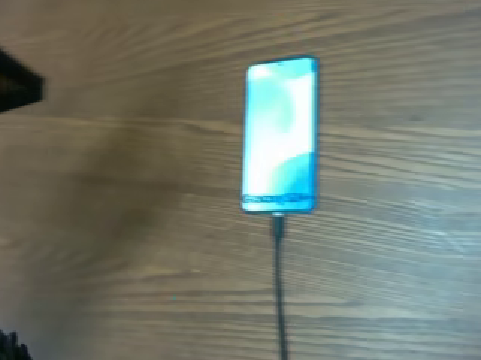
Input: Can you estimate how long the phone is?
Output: roughly 15.8 cm
